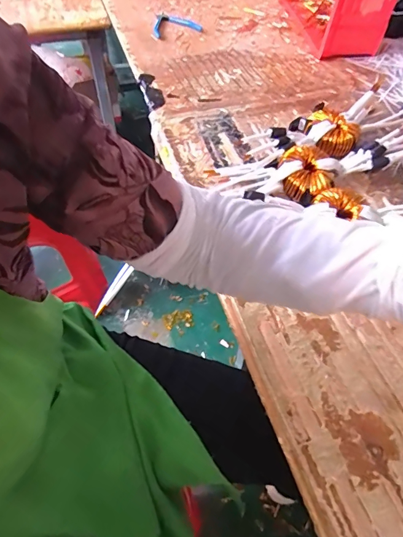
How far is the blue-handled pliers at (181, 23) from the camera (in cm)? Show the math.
Edges: (152, 33), (202, 26)
True size across the view ≈ 12.8 cm
Size in pixels = sqrt((202 - 152)^2 + (33 - 26)^2) = 50 px
Focal length ≈ 380 px
Distance = focal length * true size / size in pixels = 380 * 12.8 / 50 = 97.3 cm
